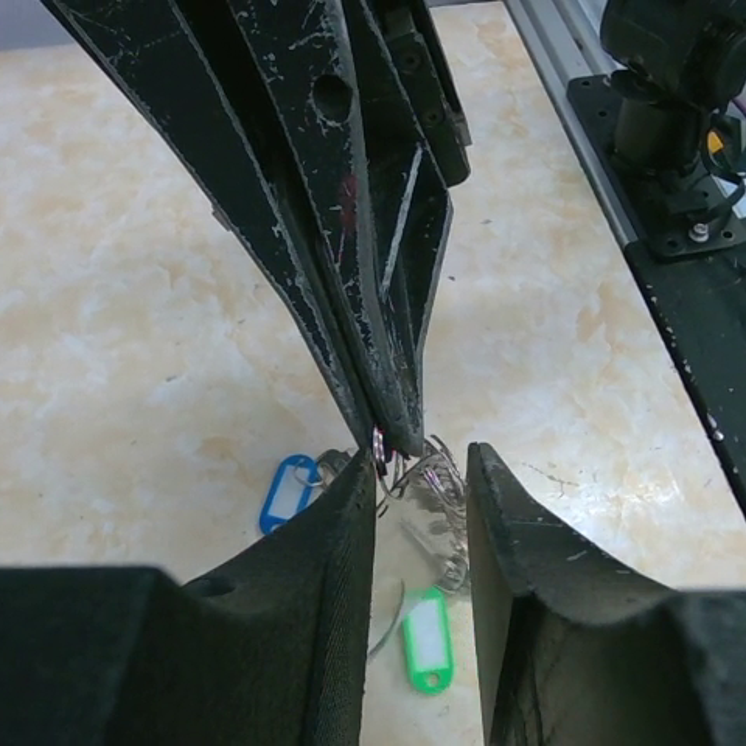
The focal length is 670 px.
If I crop the image to keep only what lies right of the gripper, will the blue-tagged key near (296, 481) still be in the crop?

no

Suppose the green tag near (429, 653) gets packed so it sits right over the blue-tagged key near (296, 481). In the photo, does the green tag near (429, 653) move right or left?

left

